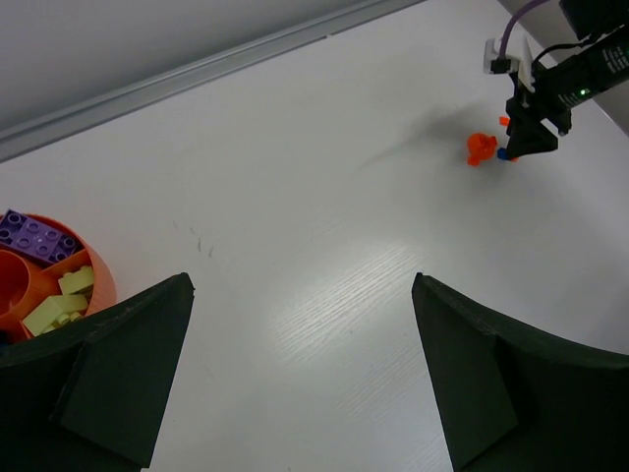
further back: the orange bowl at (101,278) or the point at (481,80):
The point at (481,80).
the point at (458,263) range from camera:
539 mm.
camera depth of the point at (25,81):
468 mm.
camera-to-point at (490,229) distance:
569 mm.
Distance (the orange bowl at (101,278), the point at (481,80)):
667 mm.
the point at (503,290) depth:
537 mm.
